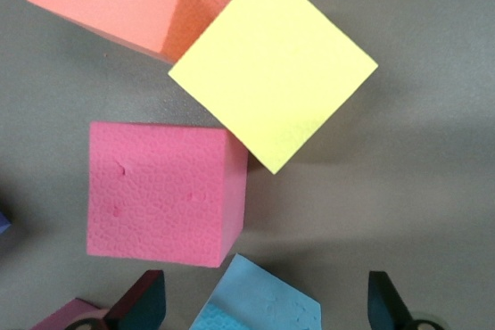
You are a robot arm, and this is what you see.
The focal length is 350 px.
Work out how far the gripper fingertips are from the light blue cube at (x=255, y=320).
1.5 centimetres
